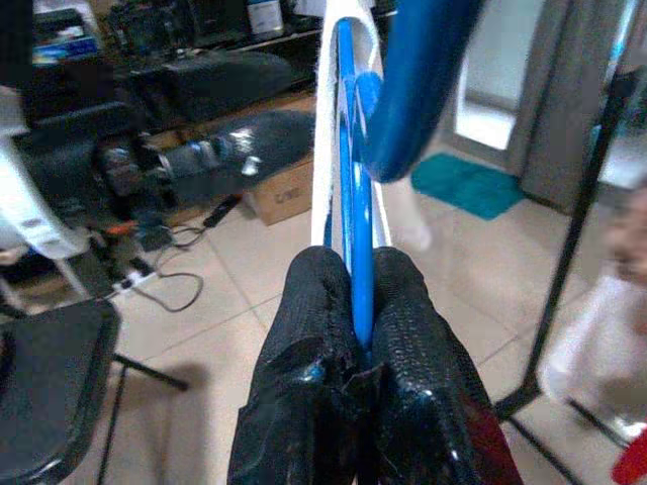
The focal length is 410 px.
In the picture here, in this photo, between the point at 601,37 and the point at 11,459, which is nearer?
the point at 11,459

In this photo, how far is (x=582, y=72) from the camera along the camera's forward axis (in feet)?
3.487

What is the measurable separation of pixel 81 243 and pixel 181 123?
65mm

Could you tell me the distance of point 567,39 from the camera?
1.064 m

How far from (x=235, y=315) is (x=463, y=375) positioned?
1135mm

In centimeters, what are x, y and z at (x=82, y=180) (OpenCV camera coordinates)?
(-8.7, -2.0, 14.5)

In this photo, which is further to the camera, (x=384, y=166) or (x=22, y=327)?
(x=22, y=327)

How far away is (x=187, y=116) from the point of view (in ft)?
0.577

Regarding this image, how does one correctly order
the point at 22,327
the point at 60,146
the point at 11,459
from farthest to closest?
the point at 22,327, the point at 11,459, the point at 60,146

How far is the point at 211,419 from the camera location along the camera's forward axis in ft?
3.067

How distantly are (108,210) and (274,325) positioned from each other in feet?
0.377

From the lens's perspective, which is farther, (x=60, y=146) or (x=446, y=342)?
(x=60, y=146)

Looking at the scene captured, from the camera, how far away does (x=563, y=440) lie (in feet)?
2.647

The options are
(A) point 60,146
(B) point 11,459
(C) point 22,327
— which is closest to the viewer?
(A) point 60,146

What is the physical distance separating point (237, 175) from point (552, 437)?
0.916 metres

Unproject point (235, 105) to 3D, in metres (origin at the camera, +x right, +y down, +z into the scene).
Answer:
(-0.040, -0.059, 0.184)

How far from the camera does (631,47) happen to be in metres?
0.506

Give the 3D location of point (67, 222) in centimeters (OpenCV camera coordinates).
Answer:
(-9.7, -0.5, 15.2)

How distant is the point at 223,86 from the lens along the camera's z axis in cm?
17.7

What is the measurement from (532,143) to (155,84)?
1327mm

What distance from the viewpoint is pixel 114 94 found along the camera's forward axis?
0.503ft

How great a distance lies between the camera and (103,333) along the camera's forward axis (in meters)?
0.820

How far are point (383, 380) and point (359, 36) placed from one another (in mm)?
125
